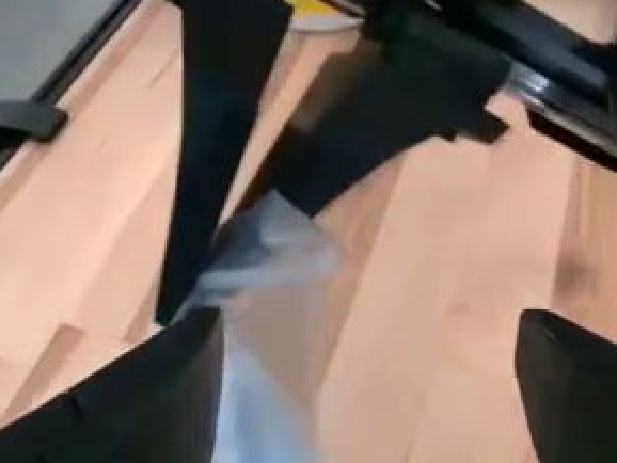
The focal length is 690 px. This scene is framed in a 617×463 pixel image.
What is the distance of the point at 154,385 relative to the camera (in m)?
0.077

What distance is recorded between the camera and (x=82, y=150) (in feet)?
1.372

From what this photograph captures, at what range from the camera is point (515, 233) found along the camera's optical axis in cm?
34.3

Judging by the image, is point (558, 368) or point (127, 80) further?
point (127, 80)

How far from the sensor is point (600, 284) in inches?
12.56

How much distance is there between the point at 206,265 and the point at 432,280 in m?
0.202

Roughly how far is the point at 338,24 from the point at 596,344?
398 mm

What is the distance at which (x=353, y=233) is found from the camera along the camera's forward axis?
0.354 m

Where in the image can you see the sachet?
[265,344]

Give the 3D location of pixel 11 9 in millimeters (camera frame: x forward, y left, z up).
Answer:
(2131, 923, 692)

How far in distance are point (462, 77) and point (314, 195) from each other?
0.038m

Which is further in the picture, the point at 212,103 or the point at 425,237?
the point at 425,237

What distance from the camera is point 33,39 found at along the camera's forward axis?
2.014 meters

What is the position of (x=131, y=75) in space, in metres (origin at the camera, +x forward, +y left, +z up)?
(0.460, 0.118, 0.104)

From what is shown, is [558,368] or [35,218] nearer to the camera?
[558,368]

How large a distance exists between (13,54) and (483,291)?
196.9 cm

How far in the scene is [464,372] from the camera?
299mm

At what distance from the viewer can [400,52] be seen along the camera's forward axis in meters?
0.123
